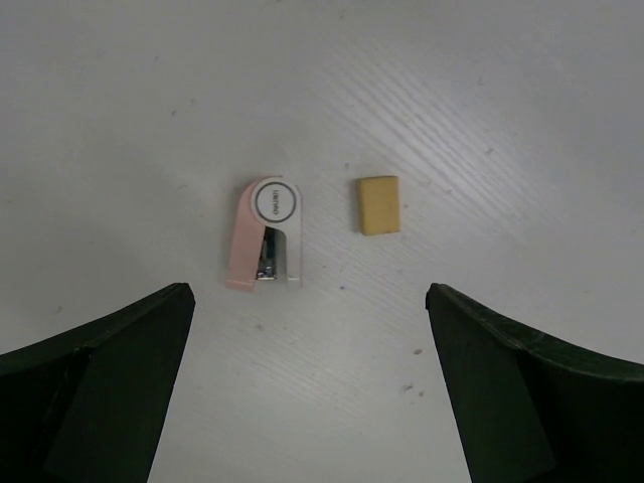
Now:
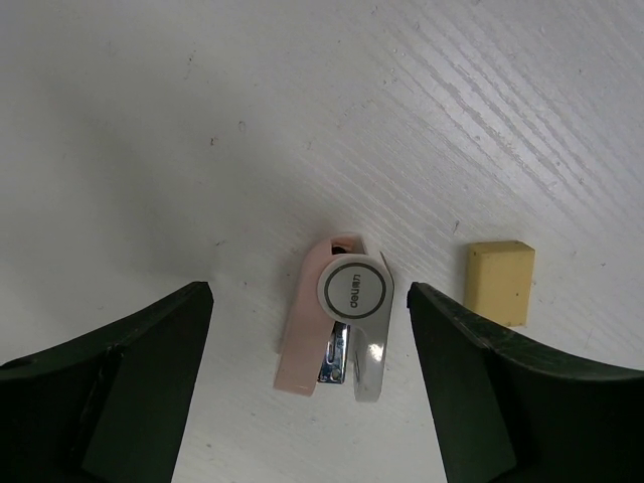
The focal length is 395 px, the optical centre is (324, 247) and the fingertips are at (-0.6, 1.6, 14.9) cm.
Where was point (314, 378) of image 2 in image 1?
[254, 277]
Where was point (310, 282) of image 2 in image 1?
[245, 199]
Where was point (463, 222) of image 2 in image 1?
[351, 164]
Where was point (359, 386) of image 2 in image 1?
[286, 277]
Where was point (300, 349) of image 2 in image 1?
[241, 253]
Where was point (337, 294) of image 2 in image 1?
[264, 205]
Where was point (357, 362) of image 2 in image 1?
[282, 258]
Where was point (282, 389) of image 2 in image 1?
[231, 289]
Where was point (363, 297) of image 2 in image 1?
[281, 206]
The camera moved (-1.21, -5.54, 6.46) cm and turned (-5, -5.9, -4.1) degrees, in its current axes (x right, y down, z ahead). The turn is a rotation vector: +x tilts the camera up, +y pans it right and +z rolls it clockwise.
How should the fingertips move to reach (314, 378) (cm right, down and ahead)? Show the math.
Same point in image 1: (254, 277)
Lens distortion: small
Without the rotation = (254, 277) rotated by (5, 5.9, 4.1) degrees = (295, 239)
Parallax in y = 239 − 378 = -139 px
Pixels from centre = 239 − 247 = -8 px
Depth = (focal length × move down − pixels from centre × move ahead) / parallax = (395 × (-5.54) − (-8) × 6.46) / (-139) = (-2188.3 − (-51.68)) / (-139) = -2136.62 / (-139) = 15.4 cm
Right of the camera = (x − centre x) × depth / focal length = (314 − 324) × 15.4 / 395 = -0.4 cm
Down from the camera = (y − centre y) × depth / focal length = (378 − 247) × 15.4 / 395 = 5.1 cm
Offset = (right, down, depth) − fingertips = (-0.4, 5.1, 15.4) − (-0.6, 1.6, 14.9) = (0.2, 3.5, 0.5) cm
Between the fingers? no
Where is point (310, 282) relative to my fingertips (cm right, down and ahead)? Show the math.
Same point in image 1: (245, 199)
Lens distortion: small
Without the rotation = (245, 199) rotated by (5, 5.9, 4.1) degrees = (291, 160)
Parallax in y = 160 − 282 = -122 px
Pixels from centre = 160 − 247 = -87 px
Depth = (focal length × move down − pixels from centre × move ahead) / parallax = (395 × (-5.54) − (-87) × 6.46) / (-122) = (-2188.3 − (-562.02)) / (-122) = -1626.28 / (-122) = 13.3 cm
Right of the camera = (x − centre x) × depth / focal length = (310 − 324) × 13.3 / 395 = -0.5 cm
Down from the camera = (y − centre y) × depth / focal length = (282 − 247) × 13.3 / 395 = 1.2 cm
Offset = (right, down, depth) − fingertips = (-0.5, 1.2, 13.3) − (-0.6, 1.6, 14.9) = (0.1, -0.4, -1.6) cm
Between the fingers? maybe
